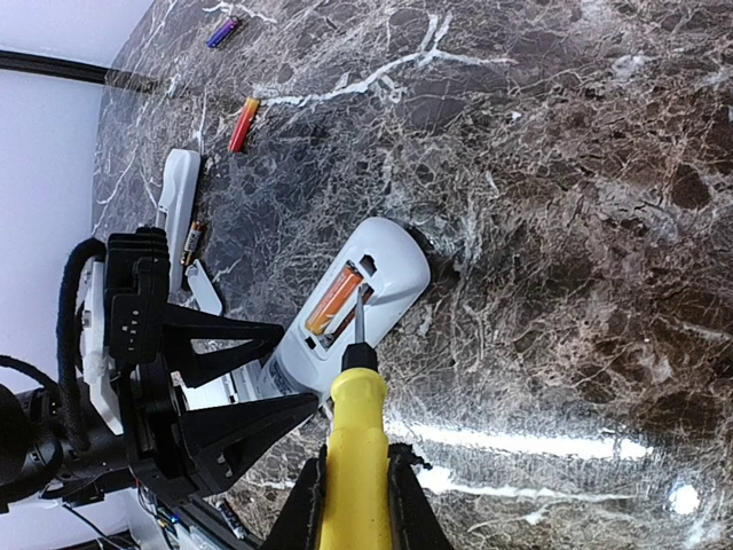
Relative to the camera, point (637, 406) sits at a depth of 4.7 inches.
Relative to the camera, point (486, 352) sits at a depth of 6.4 inches.
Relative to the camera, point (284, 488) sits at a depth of 10.1 inches.
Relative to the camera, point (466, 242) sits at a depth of 6.6 inches.
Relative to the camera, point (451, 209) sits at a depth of 6.8 inches.
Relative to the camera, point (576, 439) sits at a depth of 5.3 inches.
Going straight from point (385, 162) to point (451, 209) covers 1.8 inches.
